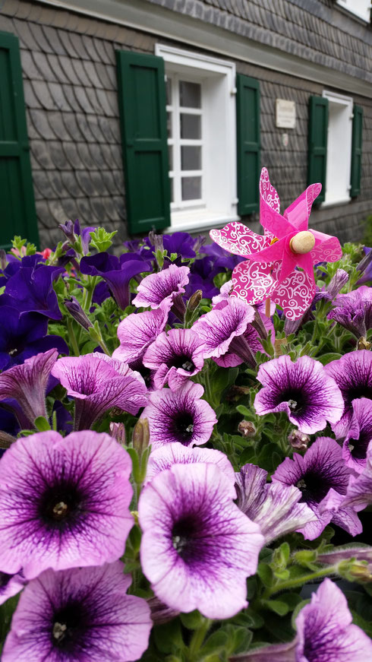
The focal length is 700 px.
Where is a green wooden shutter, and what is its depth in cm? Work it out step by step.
Pixel: (143, 139)
Opposite edges: (139, 54), (149, 229)
Span in the image = sqrt((149 - 139)^2 + (229 - 54)^2) = 175 px
Real span: about 114.1 cm
Distance from the camera = focal length * real span / span in the image = 700 * 114.1 / 175 = 456.4 cm
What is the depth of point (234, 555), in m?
1.222
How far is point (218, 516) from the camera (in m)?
1.238
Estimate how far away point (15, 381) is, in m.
1.362
